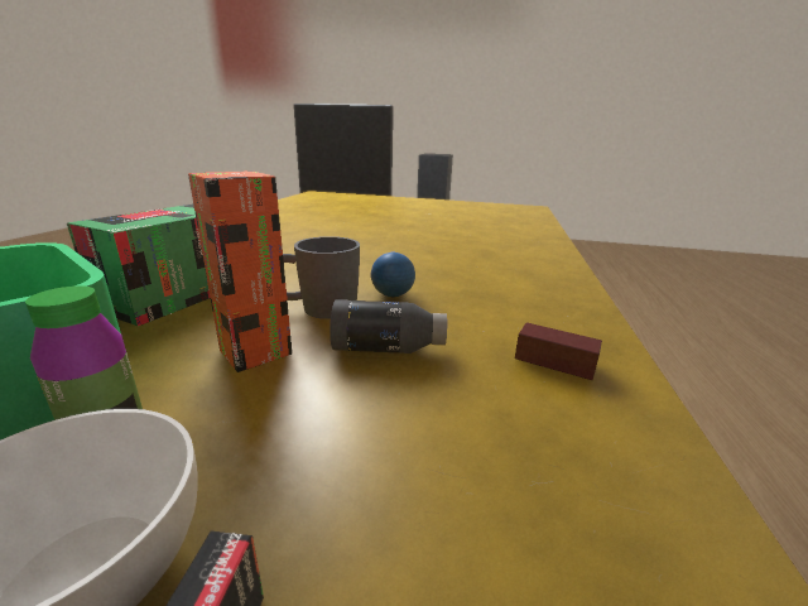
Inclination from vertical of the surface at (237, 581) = 1°
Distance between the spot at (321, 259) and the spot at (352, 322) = 93 mm
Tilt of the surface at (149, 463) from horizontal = 65°
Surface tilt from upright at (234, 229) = 0°
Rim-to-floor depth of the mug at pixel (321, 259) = 73 mm
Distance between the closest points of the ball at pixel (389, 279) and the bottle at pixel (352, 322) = 86 mm
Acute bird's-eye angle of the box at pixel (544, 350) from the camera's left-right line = 29°
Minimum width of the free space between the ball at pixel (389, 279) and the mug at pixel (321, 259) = 24 mm
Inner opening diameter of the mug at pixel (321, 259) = 65 mm
